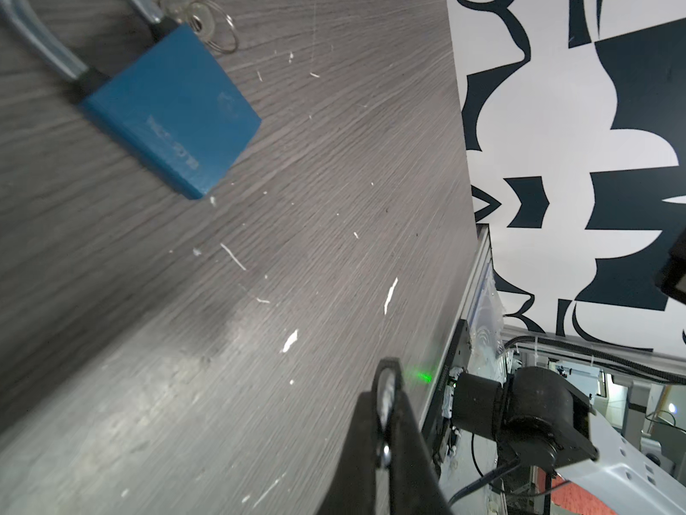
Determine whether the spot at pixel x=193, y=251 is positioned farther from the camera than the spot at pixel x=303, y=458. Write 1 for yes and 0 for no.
0
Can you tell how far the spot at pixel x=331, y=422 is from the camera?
20.2cm.
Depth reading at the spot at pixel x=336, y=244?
19.5cm.
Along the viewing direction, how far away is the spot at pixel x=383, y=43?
22.5cm.
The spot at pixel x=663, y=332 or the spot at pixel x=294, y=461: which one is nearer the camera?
The spot at pixel x=294, y=461.
